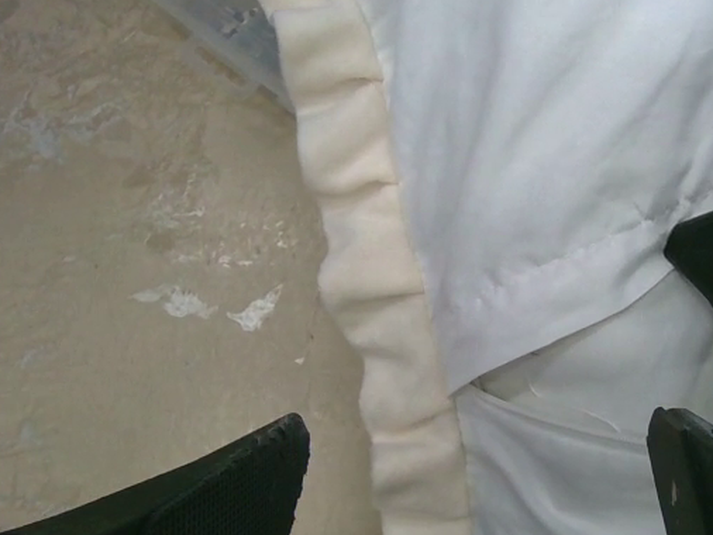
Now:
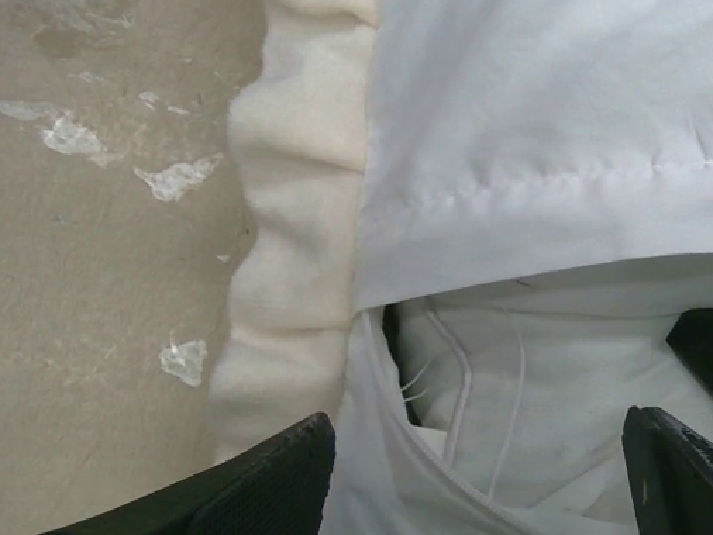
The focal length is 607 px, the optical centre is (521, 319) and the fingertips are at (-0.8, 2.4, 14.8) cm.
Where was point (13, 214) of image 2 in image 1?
[160, 368]
